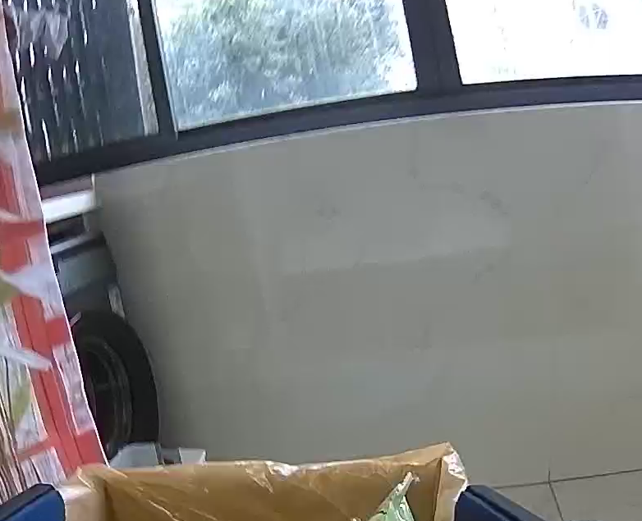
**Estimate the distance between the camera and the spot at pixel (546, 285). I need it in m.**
1.45 meters

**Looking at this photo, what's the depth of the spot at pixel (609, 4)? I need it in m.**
1.43 meters

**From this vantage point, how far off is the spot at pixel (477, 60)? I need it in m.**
1.52 meters

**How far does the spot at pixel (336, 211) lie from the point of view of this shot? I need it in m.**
1.48 meters

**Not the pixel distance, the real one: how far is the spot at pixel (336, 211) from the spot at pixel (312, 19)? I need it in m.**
0.54 meters

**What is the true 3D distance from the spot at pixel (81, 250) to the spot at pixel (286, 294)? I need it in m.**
0.52 meters

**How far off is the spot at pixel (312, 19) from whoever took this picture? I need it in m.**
1.56 meters

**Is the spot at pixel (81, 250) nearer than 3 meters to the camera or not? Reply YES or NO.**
YES

